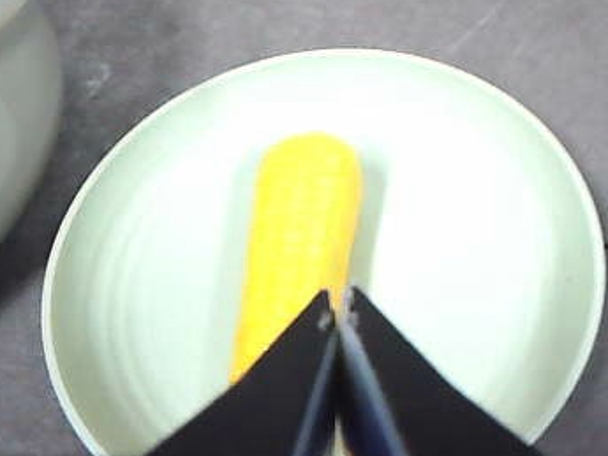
Which one is more in the foreground, pixel (288, 441) or pixel (309, 206)? Pixel (288, 441)
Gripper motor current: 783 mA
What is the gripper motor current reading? 783 mA
pixel (429, 388) vs the plate seen at (485, 247), which is further away The plate seen at (485, 247)
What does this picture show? A dark two-fingered gripper reaches over a yellow ear of corn lying on a pale green plate, with part of another rounded object at the left edge and a grey surface underneath.
I want to know how far pixel (175, 437) is from the camera. Use centimetres. No need to be exact. 9 cm
How much further away from here is the corn seen at (296, 240) than pixel (339, 433), in centimetres? No need to be exact. 15 cm
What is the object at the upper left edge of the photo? A rounded, pale grey-green object, partly out of view
